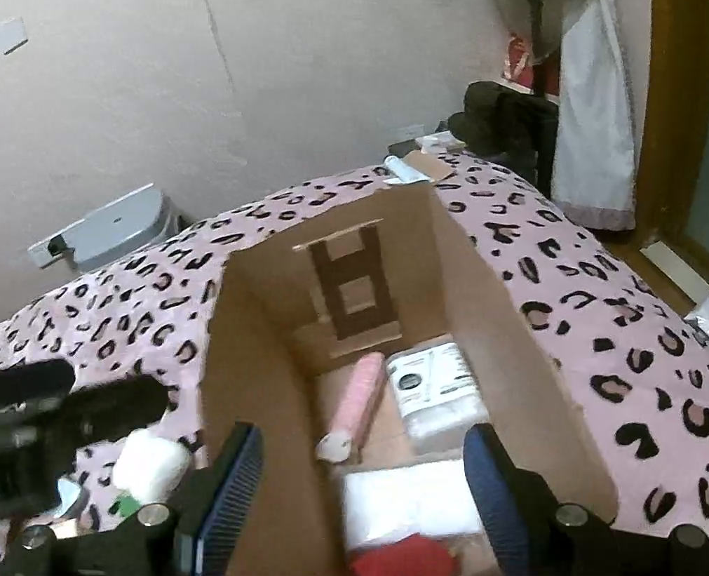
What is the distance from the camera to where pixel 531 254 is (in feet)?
1.47

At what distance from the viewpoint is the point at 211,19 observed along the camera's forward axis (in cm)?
94.6

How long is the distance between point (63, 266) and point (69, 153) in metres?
0.40

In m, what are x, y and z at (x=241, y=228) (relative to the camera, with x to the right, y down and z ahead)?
(-0.165, -0.088, 0.614)

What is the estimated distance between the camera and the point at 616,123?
97.1 centimetres

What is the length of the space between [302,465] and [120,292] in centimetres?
44.3

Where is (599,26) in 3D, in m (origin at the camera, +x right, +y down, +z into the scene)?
(0.634, -0.701, 0.848)

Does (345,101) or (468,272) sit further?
(345,101)

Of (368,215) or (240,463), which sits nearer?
(240,463)

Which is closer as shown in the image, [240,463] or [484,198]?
[240,463]

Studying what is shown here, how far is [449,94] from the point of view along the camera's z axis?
4.194 ft

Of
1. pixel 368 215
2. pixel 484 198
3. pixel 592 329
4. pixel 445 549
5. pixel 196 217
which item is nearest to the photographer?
pixel 445 549

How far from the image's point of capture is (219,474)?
3.50 inches

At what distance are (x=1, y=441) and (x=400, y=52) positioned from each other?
4.359 feet

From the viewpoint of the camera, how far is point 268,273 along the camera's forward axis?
11.35 inches

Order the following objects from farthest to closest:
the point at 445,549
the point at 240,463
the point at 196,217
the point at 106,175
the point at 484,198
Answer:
1. the point at 196,217
2. the point at 106,175
3. the point at 484,198
4. the point at 445,549
5. the point at 240,463

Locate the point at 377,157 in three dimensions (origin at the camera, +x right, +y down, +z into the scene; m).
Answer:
(0.073, -0.420, 1.347)

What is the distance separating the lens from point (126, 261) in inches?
24.85

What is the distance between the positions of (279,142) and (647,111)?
1064 mm

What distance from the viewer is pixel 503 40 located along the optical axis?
119.3 cm

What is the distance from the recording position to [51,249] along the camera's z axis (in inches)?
44.86

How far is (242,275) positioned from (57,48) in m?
1.12

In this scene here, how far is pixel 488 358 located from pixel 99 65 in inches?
47.38
